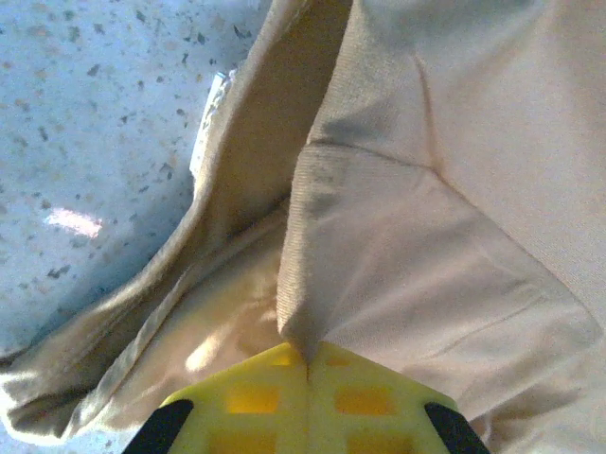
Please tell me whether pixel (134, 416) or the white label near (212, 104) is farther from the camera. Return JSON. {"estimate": "pixel (134, 416)"}
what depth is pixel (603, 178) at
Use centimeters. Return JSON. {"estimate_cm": 12.8}
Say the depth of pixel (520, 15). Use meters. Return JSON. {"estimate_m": 0.097}
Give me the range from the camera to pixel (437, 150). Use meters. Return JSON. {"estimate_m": 0.112}
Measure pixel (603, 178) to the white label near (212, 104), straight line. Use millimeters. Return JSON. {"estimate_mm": 134}
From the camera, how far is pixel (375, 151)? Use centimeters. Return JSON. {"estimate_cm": 10.5}
